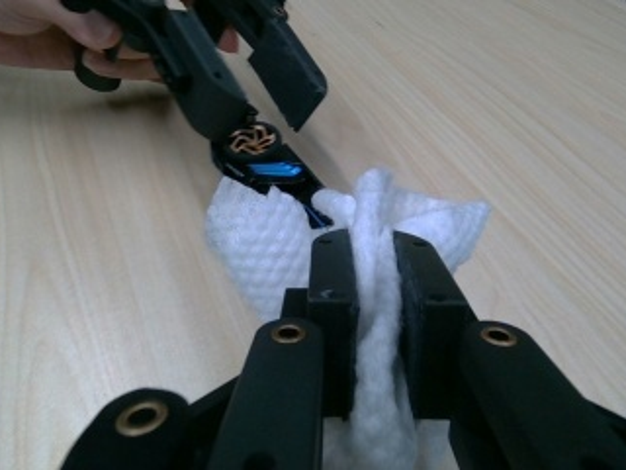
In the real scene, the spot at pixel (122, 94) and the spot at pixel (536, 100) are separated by 0.28 m, point to point.
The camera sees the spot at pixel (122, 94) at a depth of 0.28 m.
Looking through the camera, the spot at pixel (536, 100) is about 0.29 m away.
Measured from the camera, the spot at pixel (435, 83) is 0.30 m away.
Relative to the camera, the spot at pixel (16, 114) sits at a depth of 0.26 m.
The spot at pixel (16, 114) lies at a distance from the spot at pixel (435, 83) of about 0.27 m.
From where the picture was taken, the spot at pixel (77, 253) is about 0.20 m away.
